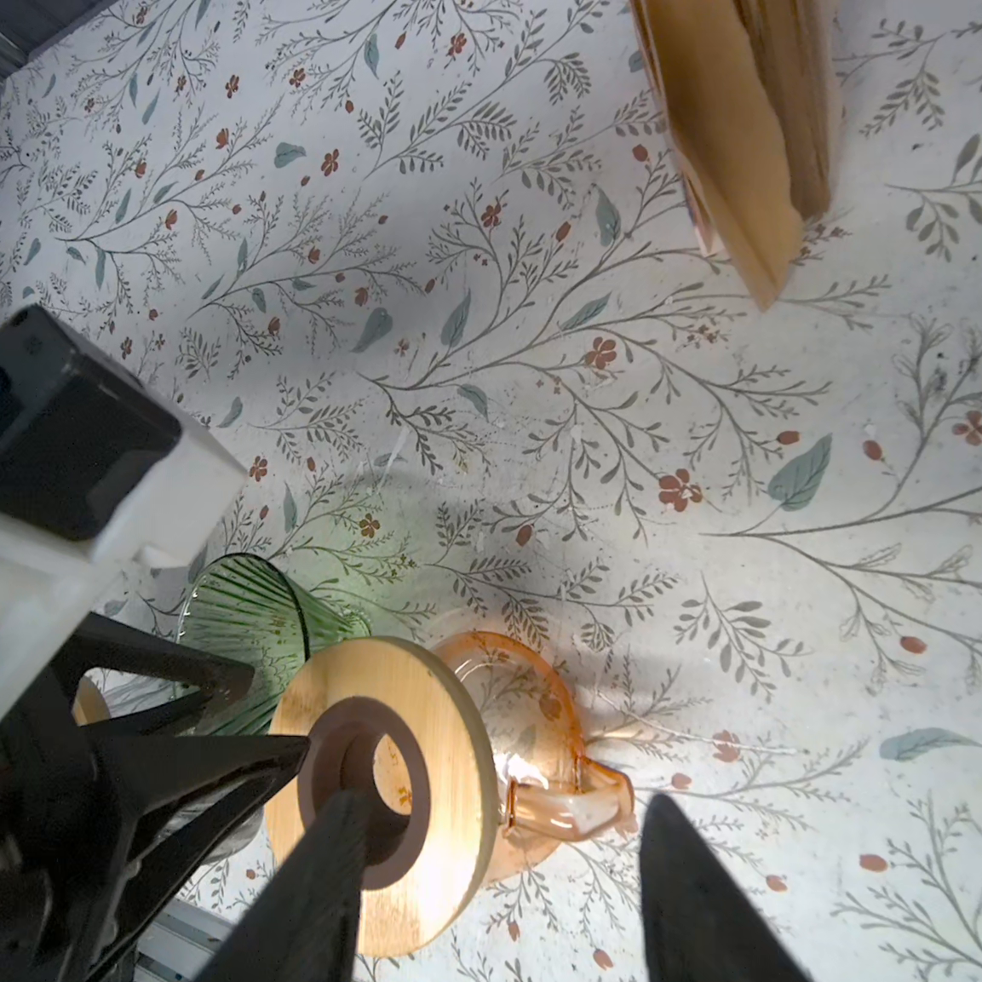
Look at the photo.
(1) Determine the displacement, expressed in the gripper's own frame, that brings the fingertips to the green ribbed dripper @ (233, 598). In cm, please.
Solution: Left 13.8 cm, down 9.1 cm, forward 18.5 cm.
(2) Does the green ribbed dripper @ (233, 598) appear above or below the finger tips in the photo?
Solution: Above.
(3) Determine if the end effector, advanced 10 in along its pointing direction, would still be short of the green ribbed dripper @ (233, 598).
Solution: No.
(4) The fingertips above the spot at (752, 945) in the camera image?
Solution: Yes.
